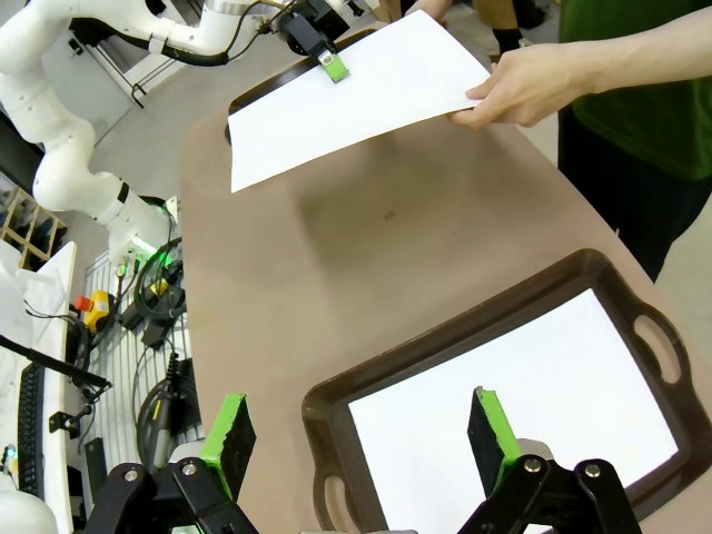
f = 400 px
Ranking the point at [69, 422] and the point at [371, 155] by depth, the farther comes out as the point at [69, 422].
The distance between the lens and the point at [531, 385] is 38.2 cm.
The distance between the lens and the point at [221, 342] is 56.3 cm.
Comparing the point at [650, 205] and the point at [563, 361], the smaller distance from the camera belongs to the point at [563, 361].
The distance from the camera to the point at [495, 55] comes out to 201.0 cm.
